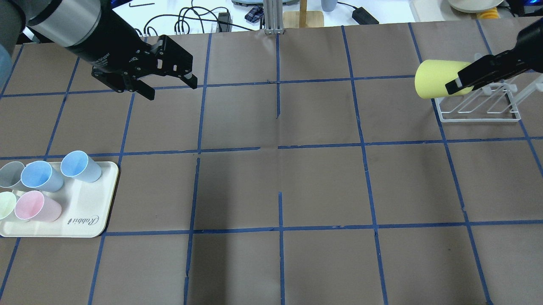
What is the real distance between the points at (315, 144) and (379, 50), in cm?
42.2
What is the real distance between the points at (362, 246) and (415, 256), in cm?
12.9
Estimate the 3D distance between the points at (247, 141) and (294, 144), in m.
0.140
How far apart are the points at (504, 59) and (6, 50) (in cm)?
60.5
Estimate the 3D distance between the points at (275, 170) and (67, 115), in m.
0.721
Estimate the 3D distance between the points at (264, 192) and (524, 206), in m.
0.683
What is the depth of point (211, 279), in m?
0.743
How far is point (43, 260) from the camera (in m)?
0.790
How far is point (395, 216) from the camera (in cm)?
78.0
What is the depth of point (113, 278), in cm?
75.9
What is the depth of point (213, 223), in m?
0.800
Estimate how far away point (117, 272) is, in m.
0.767
